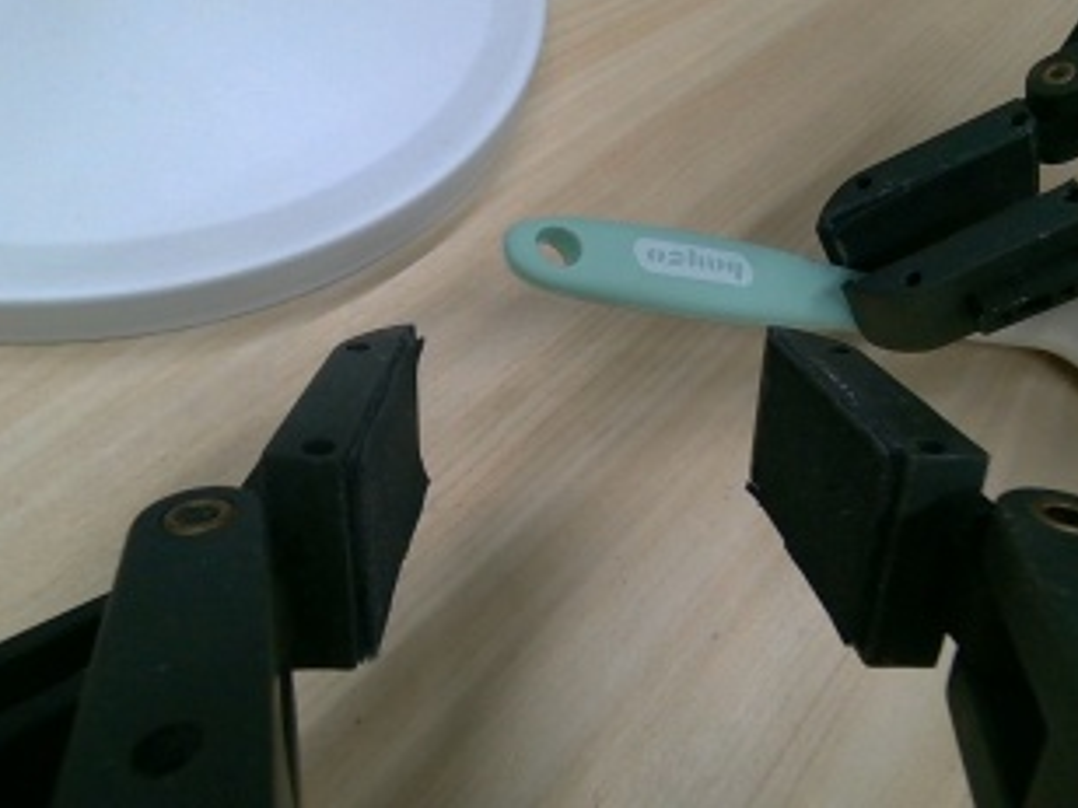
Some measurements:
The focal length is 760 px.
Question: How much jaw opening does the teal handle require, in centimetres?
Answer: ~1.5 centimeters

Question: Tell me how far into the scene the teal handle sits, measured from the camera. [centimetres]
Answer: ~12.8 centimeters

